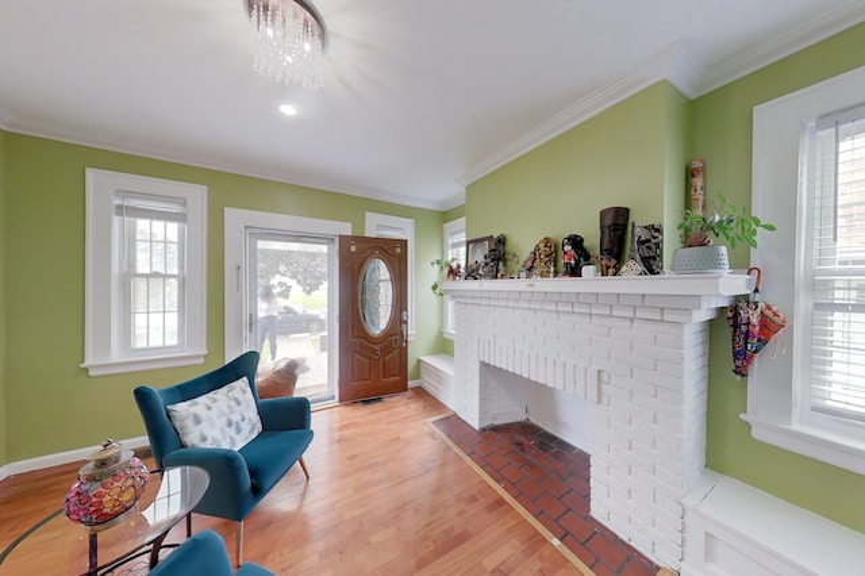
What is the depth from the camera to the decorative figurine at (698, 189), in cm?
163.3
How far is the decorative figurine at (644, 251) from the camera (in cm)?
158.9
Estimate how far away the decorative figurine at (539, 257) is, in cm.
215.2
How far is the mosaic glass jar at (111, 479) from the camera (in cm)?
102.5
